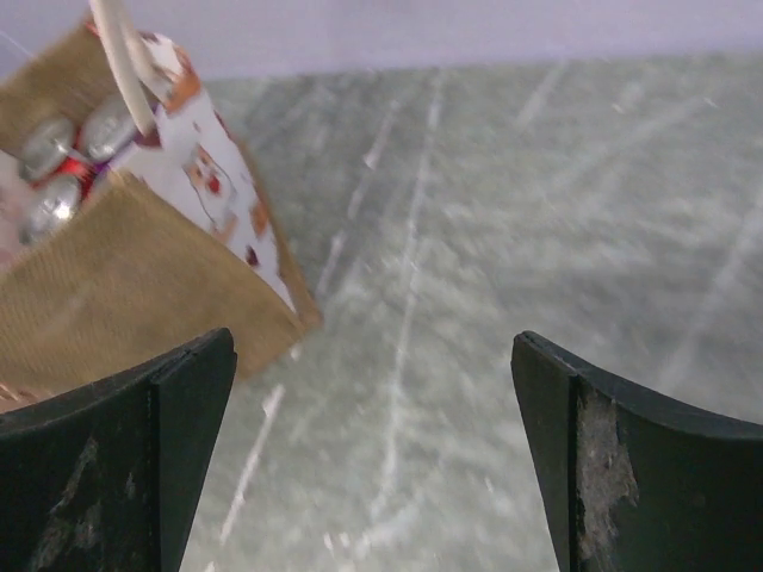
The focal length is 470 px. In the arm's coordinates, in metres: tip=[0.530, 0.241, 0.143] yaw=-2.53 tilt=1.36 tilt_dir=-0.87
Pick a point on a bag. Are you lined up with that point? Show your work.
Bag: pixel (173, 253)
Where the gripper would land if lowered vertically: (481, 410)
Error right in the picture ~ -0.125 m
Error up in the picture ~ 0.068 m
Picture right, in the arm's axes = (cos(yaw), sin(yaw)) = (cos(-2.53), sin(-2.53)) = (-0.819, -0.574)
Picture up, in the arm's axes = (-sin(yaw), cos(yaw)) = (0.574, -0.819)
Move = error right * picture right + error up * picture up = -0.125 * (-0.819, -0.574) + 0.068 * (0.574, -0.819) = (0.141, 0.016) m
Target = tip + move = (0.530, 0.241) + (0.141, 0.016) = (0.671, 0.257) m
Length of the move = sqrt(0.141**2 + 0.016**2) = 0.142 m
Lined up (within 0.02 m)? 0.142 >= 0.02, so no
